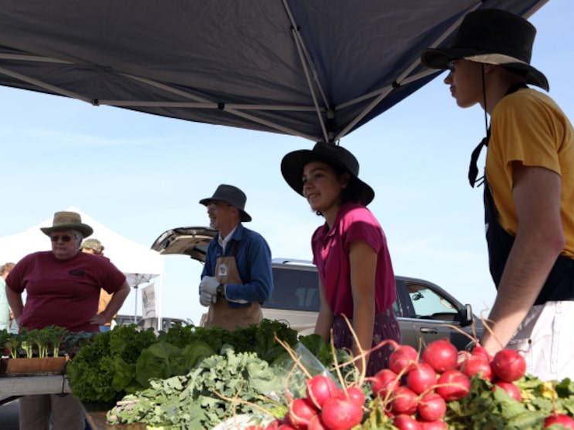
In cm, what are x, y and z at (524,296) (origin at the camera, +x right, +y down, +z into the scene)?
(63, 22, 157)

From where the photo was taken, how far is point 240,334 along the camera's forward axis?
305 centimetres

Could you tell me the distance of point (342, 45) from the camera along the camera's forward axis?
451 cm

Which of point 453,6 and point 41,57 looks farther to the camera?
point 41,57

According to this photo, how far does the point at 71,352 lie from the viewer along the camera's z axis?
3.93m

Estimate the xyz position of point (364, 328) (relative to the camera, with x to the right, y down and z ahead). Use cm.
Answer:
(34, 50, 260)

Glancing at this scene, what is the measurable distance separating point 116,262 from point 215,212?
7921mm

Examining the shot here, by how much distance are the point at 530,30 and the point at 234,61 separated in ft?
10.3

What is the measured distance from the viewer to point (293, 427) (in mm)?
1222

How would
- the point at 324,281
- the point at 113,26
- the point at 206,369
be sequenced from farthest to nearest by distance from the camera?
the point at 113,26 > the point at 324,281 > the point at 206,369

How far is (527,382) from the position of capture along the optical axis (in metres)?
1.33

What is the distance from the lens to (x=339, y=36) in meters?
4.44

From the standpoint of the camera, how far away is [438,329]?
8.31m

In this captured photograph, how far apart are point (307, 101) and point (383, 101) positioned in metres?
0.76

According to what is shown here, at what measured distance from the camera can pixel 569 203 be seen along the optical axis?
171 cm

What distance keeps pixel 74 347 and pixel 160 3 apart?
94.5 inches

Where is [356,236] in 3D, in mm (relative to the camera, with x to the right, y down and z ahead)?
(311, 96, 2687)

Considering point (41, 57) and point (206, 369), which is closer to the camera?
point (206, 369)

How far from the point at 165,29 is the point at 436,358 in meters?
3.79

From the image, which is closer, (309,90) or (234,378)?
(234,378)

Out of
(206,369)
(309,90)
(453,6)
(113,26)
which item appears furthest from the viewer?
(309,90)

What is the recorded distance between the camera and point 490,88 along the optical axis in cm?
193

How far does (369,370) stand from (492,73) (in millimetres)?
1516
